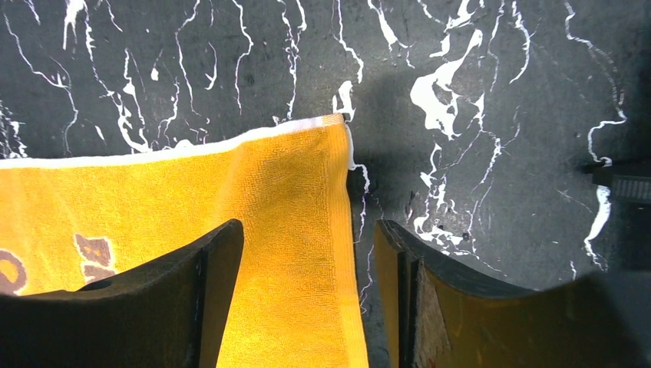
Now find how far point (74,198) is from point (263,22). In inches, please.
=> About 7 inches apart.
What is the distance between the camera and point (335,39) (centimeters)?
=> Somewhere near 19 centimeters.
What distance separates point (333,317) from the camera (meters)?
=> I'd estimate 0.23 meters.
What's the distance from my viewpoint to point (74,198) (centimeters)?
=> It's 24 centimeters away.
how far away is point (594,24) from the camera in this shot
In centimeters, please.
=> Point (594,24) sits about 17 centimeters away.
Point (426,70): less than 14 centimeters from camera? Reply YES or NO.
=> NO.
